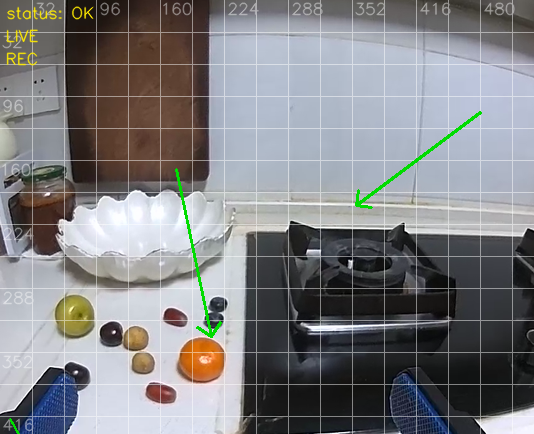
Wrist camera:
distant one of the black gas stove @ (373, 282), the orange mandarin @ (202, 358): black gas stove
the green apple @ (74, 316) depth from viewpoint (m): 0.38
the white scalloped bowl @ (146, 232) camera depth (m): 0.66
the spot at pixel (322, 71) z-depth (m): 0.65
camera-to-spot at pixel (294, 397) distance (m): 0.32
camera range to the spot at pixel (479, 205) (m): 0.75
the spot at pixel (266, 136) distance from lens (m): 0.69
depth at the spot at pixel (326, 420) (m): 0.30
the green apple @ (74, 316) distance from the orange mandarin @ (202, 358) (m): 0.16
